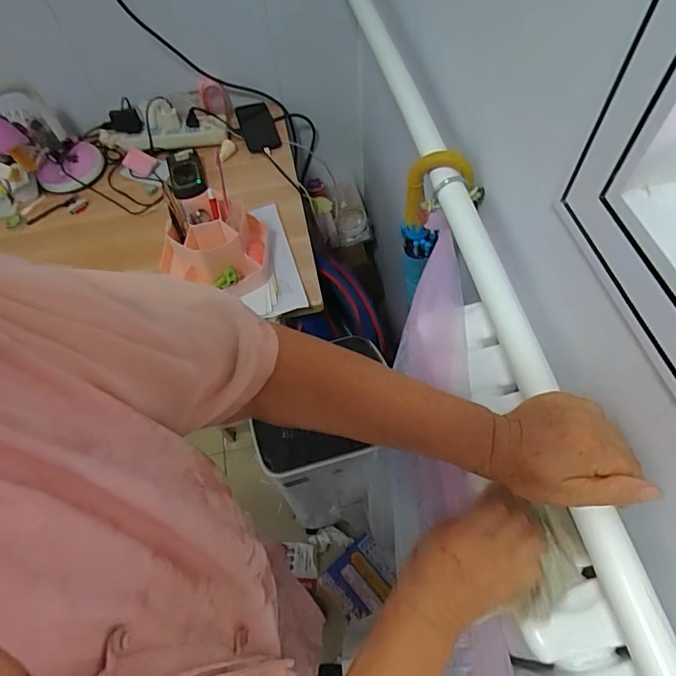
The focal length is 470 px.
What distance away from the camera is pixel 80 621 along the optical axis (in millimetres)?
204

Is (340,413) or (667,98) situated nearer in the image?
(667,98)

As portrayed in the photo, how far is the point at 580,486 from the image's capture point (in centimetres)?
33.7

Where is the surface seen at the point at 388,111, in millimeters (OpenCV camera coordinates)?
(139, -621, 1289)

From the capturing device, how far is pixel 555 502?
1.129 ft

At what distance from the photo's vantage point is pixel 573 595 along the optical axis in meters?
0.39

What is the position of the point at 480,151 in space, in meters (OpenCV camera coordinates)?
(0.369, -0.484, 1.223)

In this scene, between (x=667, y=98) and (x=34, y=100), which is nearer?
(x=667, y=98)

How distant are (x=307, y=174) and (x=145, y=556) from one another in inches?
47.37

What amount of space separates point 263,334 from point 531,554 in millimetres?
270

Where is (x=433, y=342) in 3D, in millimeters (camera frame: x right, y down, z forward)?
(108, 5, 531)

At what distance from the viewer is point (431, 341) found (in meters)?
0.53

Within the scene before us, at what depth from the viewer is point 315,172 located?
1297 millimetres

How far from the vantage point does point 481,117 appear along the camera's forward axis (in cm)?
118.5

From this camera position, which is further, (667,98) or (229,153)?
(229,153)

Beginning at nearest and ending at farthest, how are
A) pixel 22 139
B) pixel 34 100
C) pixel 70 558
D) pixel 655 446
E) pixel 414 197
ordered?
1. pixel 70 558
2. pixel 655 446
3. pixel 414 197
4. pixel 22 139
5. pixel 34 100

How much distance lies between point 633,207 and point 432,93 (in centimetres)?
98.9

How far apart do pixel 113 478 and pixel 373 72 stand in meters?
1.19

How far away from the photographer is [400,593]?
372 mm

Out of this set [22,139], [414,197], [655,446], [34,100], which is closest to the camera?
[655,446]

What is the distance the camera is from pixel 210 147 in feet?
3.37

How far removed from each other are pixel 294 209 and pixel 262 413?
663 mm

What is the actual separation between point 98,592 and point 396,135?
4.582 feet
